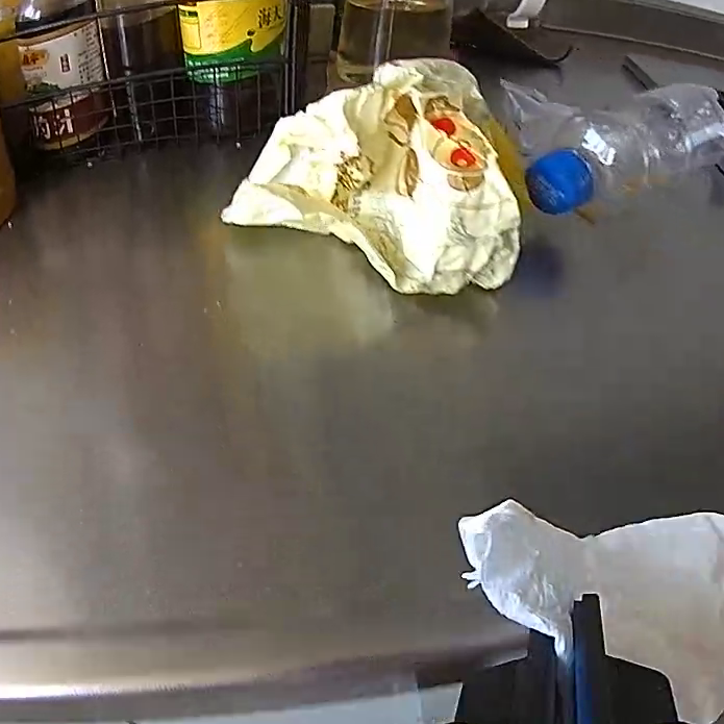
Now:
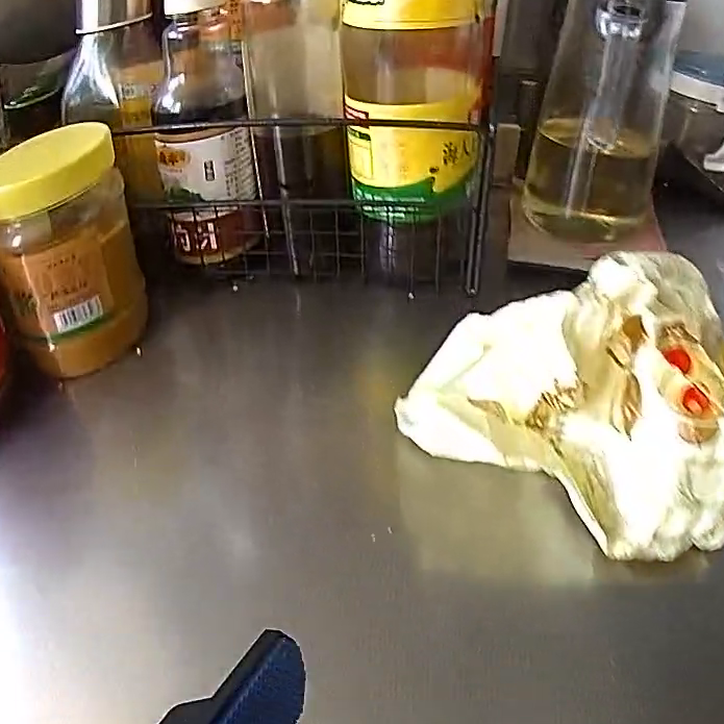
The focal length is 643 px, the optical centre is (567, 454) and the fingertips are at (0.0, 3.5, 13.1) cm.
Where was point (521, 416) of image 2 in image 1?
[322, 196]
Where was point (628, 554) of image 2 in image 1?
[415, 289]
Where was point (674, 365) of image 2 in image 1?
[441, 130]
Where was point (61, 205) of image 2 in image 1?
out of view
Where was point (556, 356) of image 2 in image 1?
[341, 134]
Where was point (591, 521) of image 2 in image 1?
[384, 269]
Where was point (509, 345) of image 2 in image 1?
[310, 141]
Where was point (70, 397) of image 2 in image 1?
out of view
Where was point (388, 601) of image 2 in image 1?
[220, 358]
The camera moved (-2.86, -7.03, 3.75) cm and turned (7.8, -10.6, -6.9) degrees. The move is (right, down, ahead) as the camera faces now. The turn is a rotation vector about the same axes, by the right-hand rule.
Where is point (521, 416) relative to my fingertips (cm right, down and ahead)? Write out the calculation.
Same point in image 1: (322, 196)
Lens distortion: too large to triangulate
Depth by eye ≈ 23.3 cm
Right of the camera = (x - centre x) × depth / focal length = (521 - 567) × 23.3 / 643 = -1.7 cm
Down from the camera = (y - centre y) × depth / focal length = (416 - 454) × 23.3 / 643 = -1.4 cm
From the fingertips = (right, down, depth) - fingertips = (-1.7, -1.4, 23.3) - (0.0, 3.5, 13.1) = (-1.7, -4.9, 10.2) cm
Is that point where the fingertips would close? no
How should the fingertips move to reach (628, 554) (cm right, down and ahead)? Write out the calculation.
Same point in image 1: (415, 289)
Lens distortion: small
Corrected for the turn = (415, 289) rotated by (-7.8, 10.6, 6.9) degrees = (553, 373)
Parallax in y = 373 - 554 = -181 px
Pixels from centre = 373 - 454 = -81 px
Depth = (focal length × move down - pixels from centre × move ahead) / parallax = (643 × (-7.03) - (-81) × 3.75) / (-181) = (-4520.29 - (-303.75)) / (-181) = -4216.54 / (-181) = 23.3 cm
Right of the camera = (x - centre x) × depth / focal length = (628 - 567) × 23.3 / 643 = 2.2 cm
Down from the camera = (y - centre y) × depth / focal length = (554 - 454) × 23.3 / 643 = 3.6 cm
From the fingertips = (right, down, depth) - fingertips = (2.2, 3.6, 23.3) - (0.0, 3.5, 13.1) = (2.2, 0.1, 10.2) cm
Is that point where the fingertips would close? no
